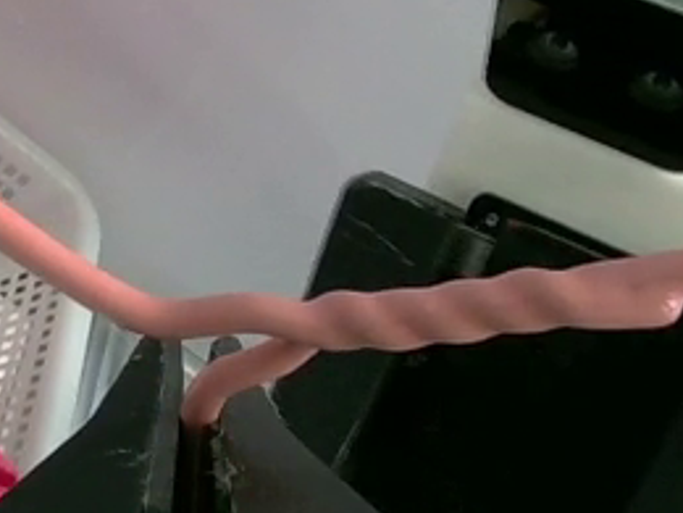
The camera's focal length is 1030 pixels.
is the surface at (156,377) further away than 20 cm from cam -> no
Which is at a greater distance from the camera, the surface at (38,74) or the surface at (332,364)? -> the surface at (38,74)
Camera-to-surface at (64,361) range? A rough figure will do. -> 55 cm
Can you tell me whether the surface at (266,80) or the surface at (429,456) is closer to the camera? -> the surface at (429,456)
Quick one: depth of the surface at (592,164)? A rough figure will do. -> 19 cm
